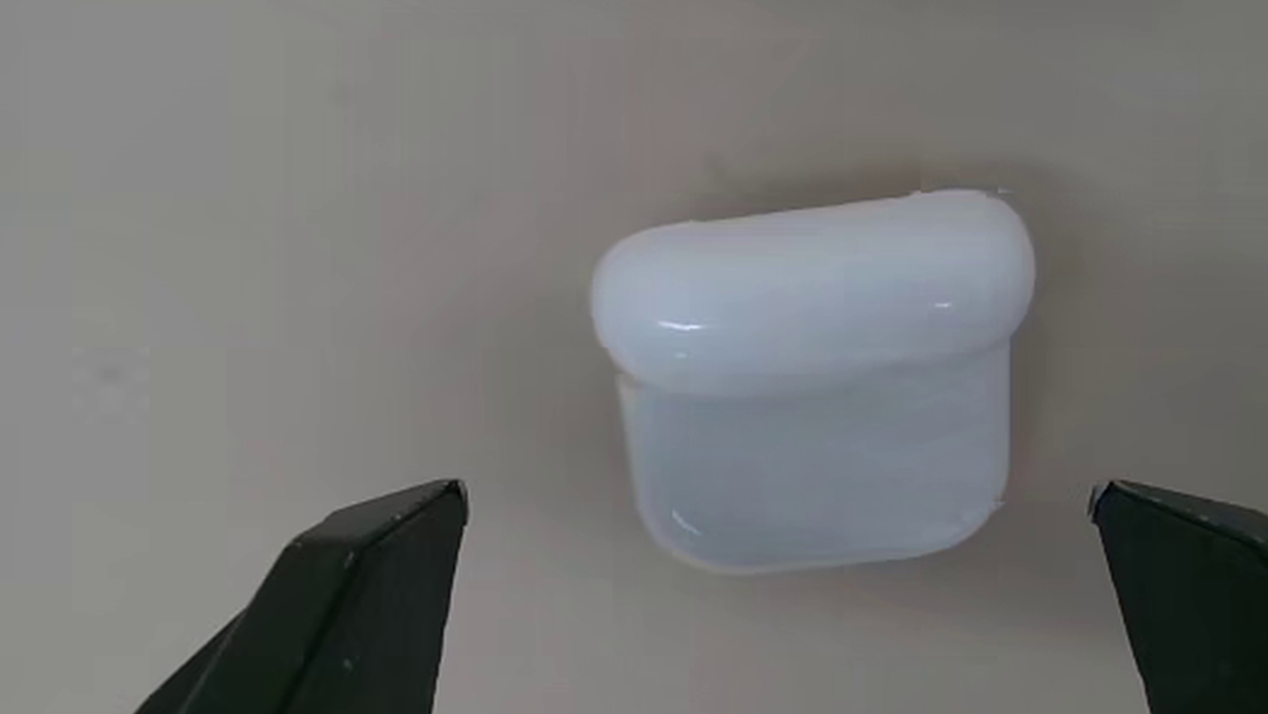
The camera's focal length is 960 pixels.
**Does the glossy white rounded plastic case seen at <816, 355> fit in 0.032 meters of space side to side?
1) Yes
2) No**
2) No

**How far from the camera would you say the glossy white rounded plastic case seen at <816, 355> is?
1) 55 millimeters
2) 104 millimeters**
2) 104 millimeters

